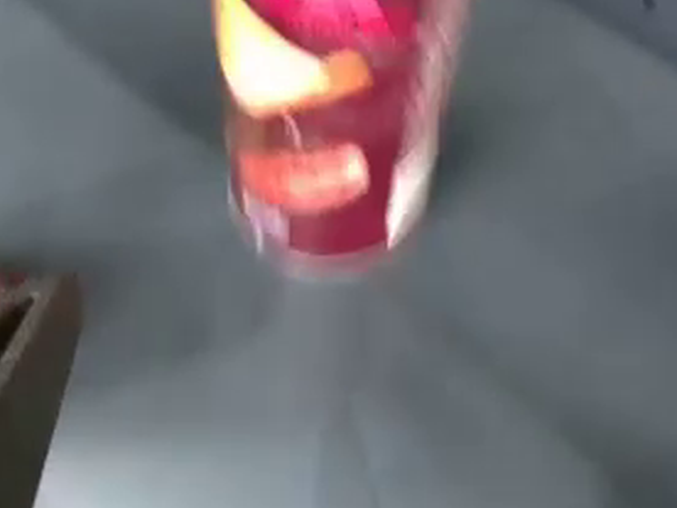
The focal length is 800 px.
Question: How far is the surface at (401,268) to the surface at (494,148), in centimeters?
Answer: Around 5.8 centimeters

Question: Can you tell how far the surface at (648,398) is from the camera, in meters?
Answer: Around 0.238 meters

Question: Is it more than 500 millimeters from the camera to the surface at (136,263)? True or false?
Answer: False

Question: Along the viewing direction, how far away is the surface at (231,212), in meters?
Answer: Around 0.263 meters

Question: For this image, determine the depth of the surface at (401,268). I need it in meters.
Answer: Around 0.255 meters

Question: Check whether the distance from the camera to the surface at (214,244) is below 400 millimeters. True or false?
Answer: True

